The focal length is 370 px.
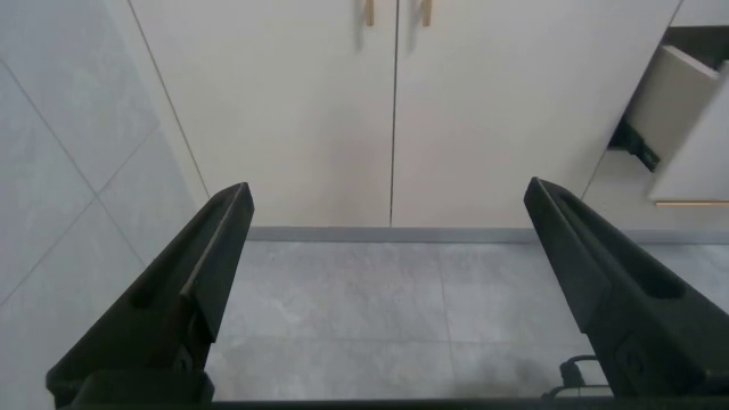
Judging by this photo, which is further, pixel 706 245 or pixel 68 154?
pixel 706 245

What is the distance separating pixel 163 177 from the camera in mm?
702

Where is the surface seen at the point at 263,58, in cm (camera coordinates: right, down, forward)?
(-16.0, -24.2, 59.9)

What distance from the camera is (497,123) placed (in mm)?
673

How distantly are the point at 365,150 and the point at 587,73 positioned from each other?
0.40 meters

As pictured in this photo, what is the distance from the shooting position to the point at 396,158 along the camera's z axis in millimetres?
739

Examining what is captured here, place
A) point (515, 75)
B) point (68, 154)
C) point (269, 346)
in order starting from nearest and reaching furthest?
point (68, 154) < point (515, 75) < point (269, 346)

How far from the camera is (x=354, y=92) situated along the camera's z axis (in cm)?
63.9

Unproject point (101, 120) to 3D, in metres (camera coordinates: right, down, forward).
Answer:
(-0.383, -0.129, 0.541)

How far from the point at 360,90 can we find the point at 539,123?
0.33 m

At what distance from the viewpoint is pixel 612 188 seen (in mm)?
779

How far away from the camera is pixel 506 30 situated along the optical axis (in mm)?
556

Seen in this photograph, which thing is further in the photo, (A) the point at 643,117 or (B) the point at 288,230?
(B) the point at 288,230

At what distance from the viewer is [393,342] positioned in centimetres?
79.3

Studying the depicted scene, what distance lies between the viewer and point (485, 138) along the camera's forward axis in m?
0.70

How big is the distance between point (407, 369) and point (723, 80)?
0.68 meters

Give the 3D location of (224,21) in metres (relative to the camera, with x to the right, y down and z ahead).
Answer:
(-0.208, -0.283, 0.559)

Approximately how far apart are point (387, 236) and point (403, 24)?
559 mm

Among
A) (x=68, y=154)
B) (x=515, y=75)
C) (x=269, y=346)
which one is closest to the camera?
(x=68, y=154)

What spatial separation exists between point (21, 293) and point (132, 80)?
36.1cm

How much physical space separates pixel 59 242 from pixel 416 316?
0.66m

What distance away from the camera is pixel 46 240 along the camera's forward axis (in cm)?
45.1

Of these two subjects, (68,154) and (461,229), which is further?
(461,229)
